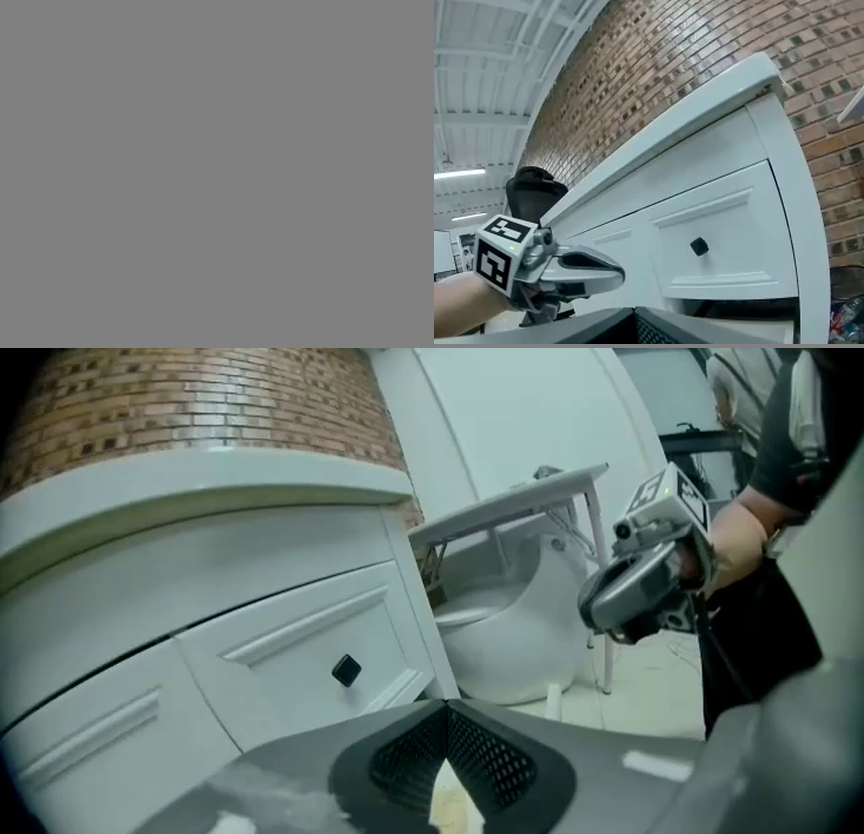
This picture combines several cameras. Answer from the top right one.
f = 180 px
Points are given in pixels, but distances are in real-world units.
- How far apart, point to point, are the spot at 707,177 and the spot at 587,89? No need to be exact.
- 56in.
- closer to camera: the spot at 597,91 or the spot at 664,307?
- The spot at 664,307.
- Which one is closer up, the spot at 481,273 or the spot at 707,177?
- The spot at 481,273.
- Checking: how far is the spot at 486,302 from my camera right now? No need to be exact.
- 6in.
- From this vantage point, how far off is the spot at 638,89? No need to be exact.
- 41in.
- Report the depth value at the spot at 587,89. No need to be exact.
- 55in.
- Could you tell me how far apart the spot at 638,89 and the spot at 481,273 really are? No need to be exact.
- 43in.
